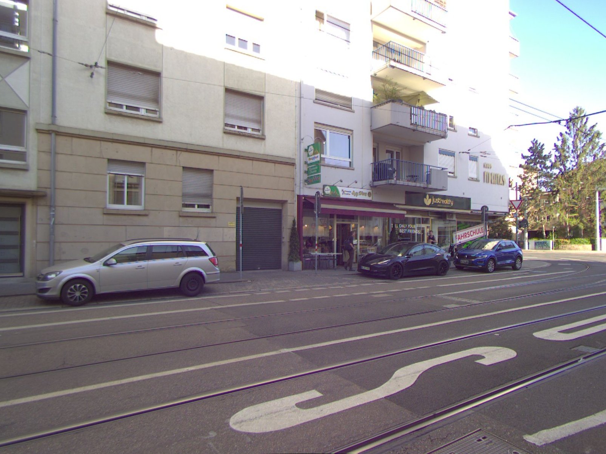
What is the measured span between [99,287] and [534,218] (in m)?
60.9

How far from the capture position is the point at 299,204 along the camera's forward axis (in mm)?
16681

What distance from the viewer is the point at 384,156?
21249mm

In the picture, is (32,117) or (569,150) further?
(569,150)

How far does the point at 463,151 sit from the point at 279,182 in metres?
13.5

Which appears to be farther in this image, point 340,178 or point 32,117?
point 340,178

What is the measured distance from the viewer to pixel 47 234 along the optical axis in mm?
11790

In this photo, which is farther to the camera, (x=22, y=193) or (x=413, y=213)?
(x=413, y=213)

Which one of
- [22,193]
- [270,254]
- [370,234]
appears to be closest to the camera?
[22,193]

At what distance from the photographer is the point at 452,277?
1408 cm

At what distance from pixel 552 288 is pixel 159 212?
12.8 m

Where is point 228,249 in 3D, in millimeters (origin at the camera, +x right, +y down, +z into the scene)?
(-2971, 879, 15011)

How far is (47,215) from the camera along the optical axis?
38.8 feet

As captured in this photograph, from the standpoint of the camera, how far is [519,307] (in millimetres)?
7687

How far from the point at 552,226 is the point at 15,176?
7430 cm

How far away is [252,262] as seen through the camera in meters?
15.9

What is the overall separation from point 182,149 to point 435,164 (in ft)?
42.1

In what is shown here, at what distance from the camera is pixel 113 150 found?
12.8 meters

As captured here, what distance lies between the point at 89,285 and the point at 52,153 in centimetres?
536

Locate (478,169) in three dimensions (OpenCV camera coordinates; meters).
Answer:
(11.53, -3.65, 24.24)

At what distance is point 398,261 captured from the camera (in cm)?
1486

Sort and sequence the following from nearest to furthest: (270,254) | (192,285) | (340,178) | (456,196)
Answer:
(192,285) < (270,254) < (340,178) < (456,196)

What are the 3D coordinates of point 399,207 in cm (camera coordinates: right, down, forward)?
(557, -111, 2139)
